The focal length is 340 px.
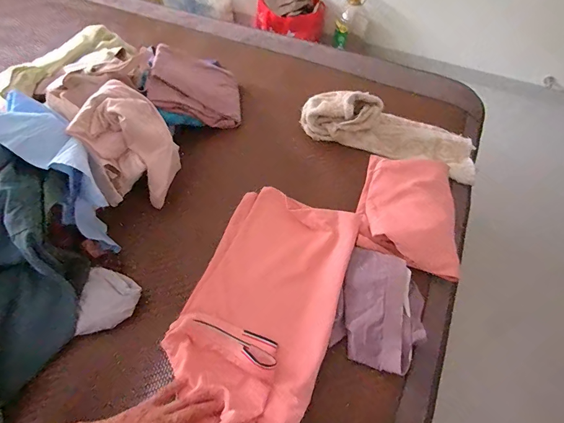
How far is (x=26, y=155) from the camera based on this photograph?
21.28 inches

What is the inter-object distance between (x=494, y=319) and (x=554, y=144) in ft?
3.810

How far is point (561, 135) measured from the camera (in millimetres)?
2127

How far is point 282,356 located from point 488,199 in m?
2.387

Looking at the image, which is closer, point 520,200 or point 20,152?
point 20,152

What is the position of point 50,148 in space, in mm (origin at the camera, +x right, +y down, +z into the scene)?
(-381, -103, 567)

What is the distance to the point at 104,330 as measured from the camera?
56.6 centimetres

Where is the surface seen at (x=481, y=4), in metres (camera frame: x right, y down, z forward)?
(1.253, -1.300, 2.169)

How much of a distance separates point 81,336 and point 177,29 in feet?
3.011

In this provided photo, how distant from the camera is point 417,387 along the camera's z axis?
0.531 m

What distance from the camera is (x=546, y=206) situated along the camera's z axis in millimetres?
2169

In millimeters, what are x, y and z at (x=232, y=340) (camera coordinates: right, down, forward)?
(-76, 198, 531)

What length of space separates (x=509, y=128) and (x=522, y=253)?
2.586 ft

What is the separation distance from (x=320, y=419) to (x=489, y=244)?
2273 mm

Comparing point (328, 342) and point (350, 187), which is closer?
point (328, 342)

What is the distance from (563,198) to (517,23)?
3.599 ft

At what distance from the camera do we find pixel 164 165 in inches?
26.57

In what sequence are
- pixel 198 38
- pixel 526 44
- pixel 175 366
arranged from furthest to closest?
pixel 526 44 → pixel 198 38 → pixel 175 366

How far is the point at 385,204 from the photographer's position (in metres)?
0.671

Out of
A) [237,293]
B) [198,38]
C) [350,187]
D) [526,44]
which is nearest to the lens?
[237,293]

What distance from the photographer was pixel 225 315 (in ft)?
1.864

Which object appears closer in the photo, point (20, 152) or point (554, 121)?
point (20, 152)

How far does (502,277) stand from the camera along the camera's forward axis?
2233 mm
